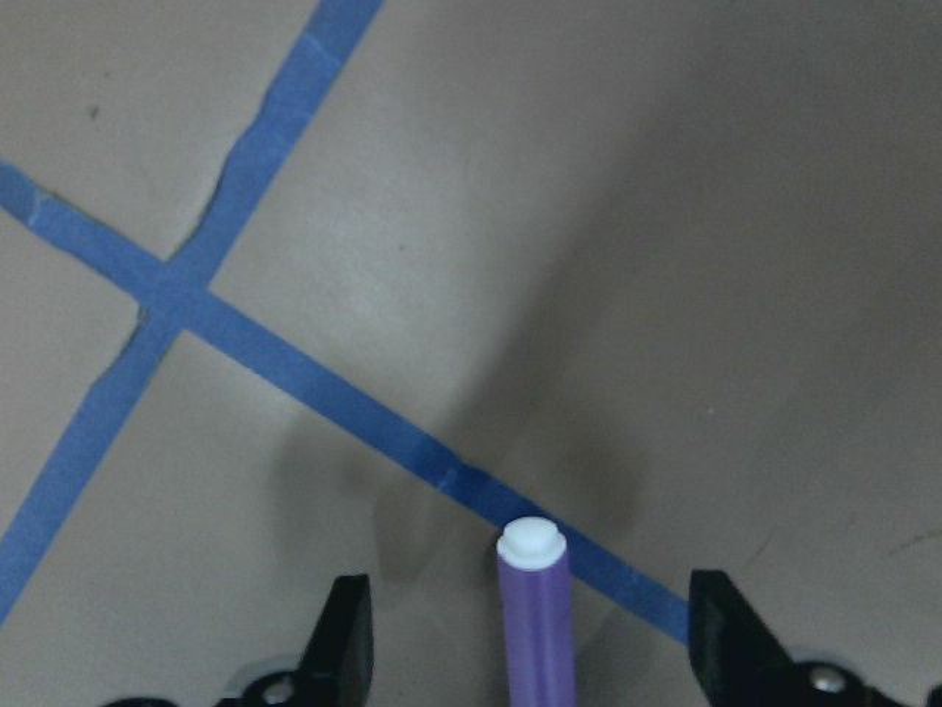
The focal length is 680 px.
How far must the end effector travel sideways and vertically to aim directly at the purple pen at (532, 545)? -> Right 0.0cm / up 1.8cm
